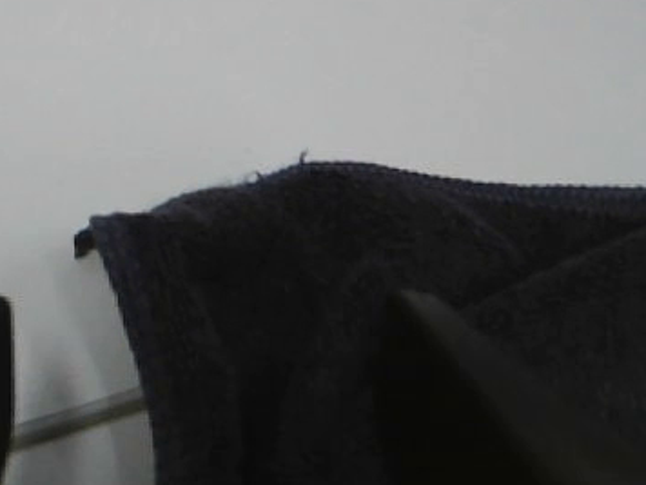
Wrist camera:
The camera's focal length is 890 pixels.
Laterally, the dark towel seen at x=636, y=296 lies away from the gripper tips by 9 centimetres to the right.
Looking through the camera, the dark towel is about 18 centimetres away.
